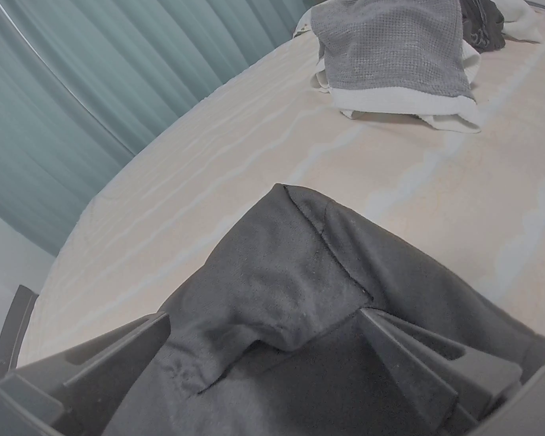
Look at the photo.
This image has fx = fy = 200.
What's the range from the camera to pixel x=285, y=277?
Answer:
11.0 cm.
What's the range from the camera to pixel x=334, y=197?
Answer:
14.4 cm.
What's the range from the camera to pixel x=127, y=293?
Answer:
20.2 cm.
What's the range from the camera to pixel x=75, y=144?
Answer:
102.7 cm.
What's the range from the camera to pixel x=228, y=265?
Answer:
13.2 cm.
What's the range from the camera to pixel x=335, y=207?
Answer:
12.0 cm.
